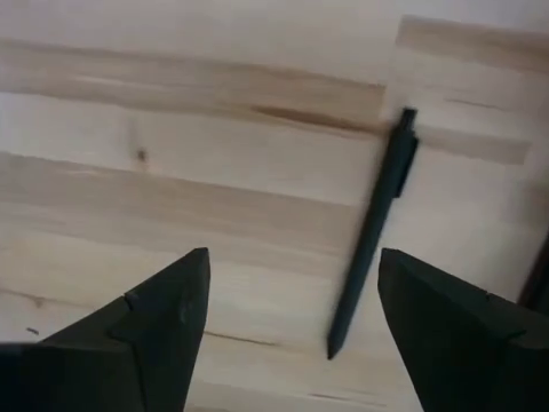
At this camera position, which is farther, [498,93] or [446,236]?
[446,236]

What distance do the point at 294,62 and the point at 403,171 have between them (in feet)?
0.235

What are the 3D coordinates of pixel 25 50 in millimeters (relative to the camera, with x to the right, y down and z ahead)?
(-117, -73, 170)

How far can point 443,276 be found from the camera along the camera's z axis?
0.087 meters

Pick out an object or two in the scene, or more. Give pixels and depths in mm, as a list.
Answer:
- pen [371, 234]: 191 mm

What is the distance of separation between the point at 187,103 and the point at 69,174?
0.076 meters

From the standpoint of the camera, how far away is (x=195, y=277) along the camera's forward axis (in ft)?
0.284

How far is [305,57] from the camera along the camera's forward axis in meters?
0.163

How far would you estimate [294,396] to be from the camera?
238mm

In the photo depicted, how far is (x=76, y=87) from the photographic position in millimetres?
175

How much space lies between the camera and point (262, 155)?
0.594ft

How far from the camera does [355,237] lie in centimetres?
19.3

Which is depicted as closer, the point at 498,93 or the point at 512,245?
the point at 498,93

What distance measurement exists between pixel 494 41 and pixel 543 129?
0.152 ft

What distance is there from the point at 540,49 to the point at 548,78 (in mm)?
13

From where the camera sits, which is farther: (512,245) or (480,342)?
(512,245)

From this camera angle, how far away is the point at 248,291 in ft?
0.691

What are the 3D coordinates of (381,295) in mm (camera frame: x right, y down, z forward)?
(30, 26, 106)
